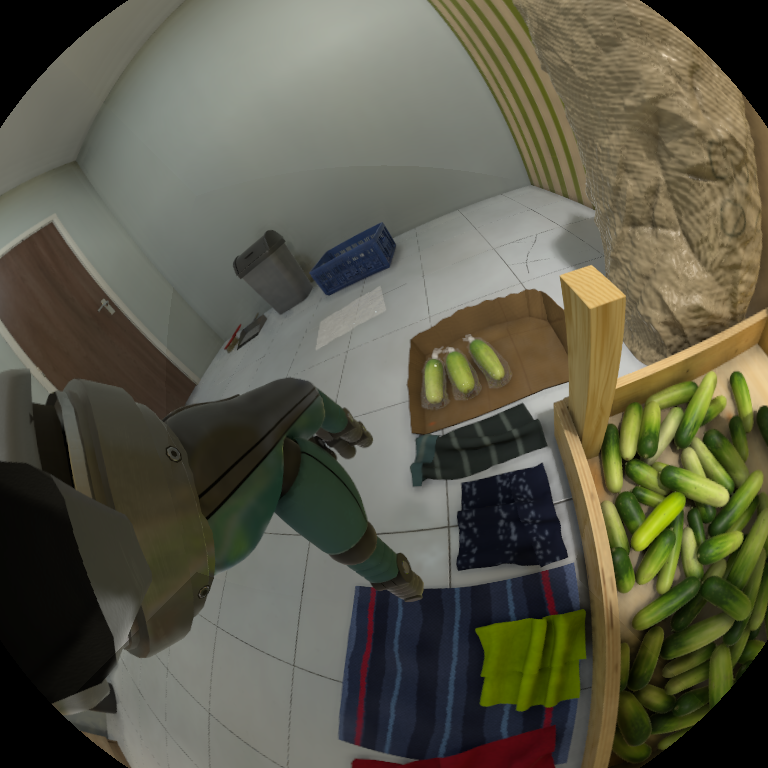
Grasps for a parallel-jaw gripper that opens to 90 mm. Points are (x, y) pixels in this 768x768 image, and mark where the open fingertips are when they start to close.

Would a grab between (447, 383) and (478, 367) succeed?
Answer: Yes

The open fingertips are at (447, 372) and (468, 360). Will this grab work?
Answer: Yes

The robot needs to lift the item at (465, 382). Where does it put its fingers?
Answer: [[450, 381], [475, 370]]

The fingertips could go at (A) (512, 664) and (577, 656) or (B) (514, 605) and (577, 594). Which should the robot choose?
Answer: A

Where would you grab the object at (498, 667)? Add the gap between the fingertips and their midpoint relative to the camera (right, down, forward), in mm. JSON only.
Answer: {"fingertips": [[515, 676], [571, 664]], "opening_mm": 76, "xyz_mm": [205, 368, 173]}

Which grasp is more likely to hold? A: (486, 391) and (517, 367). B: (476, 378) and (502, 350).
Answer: B

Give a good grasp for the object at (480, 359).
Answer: [[478, 371], [501, 356]]

